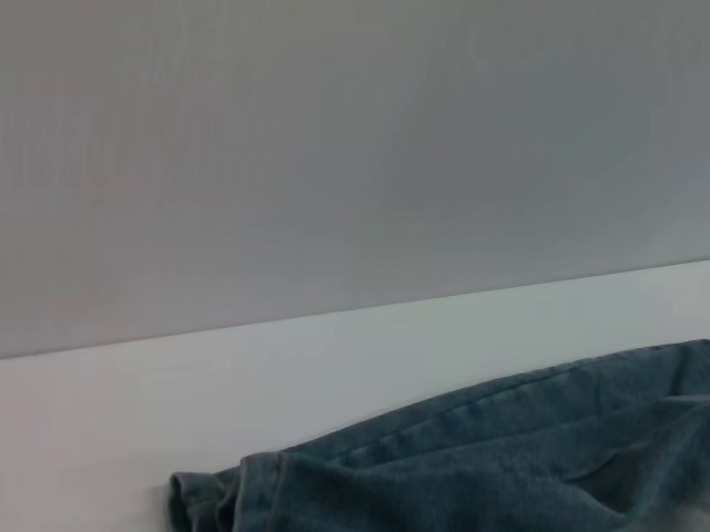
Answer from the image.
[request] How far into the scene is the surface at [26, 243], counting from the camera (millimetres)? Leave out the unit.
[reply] 280
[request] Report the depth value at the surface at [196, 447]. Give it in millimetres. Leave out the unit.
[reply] 306
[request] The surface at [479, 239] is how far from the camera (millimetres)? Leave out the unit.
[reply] 410
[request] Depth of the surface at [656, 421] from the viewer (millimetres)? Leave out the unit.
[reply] 392
